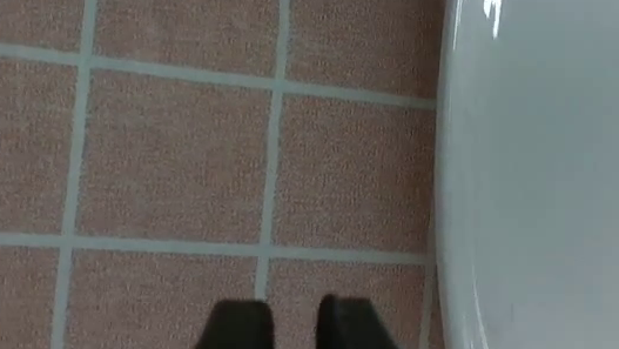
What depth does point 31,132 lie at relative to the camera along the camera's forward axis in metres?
0.218

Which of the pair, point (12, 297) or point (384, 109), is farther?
point (384, 109)

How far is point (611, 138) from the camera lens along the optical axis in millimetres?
290

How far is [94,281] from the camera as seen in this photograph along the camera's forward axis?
22.6cm

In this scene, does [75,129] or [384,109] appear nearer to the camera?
[75,129]

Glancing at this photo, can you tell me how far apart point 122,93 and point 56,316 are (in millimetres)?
49

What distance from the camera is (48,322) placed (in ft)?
0.725

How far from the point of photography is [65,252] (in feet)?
0.729

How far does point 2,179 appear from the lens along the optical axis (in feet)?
0.706

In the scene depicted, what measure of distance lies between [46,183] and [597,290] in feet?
0.497

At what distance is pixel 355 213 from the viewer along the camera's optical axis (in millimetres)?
256

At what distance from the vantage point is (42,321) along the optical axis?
8.68 inches

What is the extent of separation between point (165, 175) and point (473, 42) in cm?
8.7

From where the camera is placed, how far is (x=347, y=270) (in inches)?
10.06

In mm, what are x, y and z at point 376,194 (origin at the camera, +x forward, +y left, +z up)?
(258, -16, -5)

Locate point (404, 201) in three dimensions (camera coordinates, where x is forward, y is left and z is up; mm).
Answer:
(263, -23, -7)

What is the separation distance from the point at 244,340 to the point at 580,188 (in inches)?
7.82

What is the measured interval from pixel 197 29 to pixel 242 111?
2.1 cm

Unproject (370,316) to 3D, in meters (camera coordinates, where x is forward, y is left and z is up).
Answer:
(0.112, -0.006, -0.015)

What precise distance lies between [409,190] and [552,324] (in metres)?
0.055
